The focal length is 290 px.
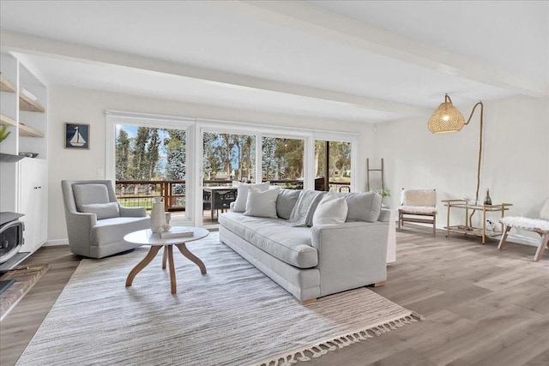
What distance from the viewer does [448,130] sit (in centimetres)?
437

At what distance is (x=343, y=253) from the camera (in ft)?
8.20

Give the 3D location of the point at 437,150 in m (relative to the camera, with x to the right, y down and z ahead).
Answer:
(3.24, -0.65, 5.75)

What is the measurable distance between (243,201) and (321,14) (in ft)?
8.91

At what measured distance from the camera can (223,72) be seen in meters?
3.61

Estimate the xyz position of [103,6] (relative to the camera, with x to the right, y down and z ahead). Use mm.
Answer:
(-1315, -1358, 2230)

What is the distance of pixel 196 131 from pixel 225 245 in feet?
7.08

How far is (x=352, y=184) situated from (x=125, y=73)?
5296 mm

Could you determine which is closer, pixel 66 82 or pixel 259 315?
pixel 259 315

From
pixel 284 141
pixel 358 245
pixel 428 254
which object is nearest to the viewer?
pixel 358 245

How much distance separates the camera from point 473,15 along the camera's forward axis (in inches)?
92.4

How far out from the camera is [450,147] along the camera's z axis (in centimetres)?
552

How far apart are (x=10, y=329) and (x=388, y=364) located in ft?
7.84

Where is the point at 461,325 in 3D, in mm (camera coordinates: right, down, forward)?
(1307, 997, 2033)

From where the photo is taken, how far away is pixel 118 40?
279 centimetres

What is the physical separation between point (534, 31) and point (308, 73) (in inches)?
85.7

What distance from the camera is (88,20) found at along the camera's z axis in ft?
7.97

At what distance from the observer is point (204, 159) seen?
5305 millimetres

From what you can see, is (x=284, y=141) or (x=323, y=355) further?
(x=284, y=141)

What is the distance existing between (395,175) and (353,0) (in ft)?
16.9

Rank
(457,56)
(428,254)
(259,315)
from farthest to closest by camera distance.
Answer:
(428,254) > (457,56) > (259,315)

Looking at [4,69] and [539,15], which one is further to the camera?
[4,69]

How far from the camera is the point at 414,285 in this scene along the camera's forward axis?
108 inches
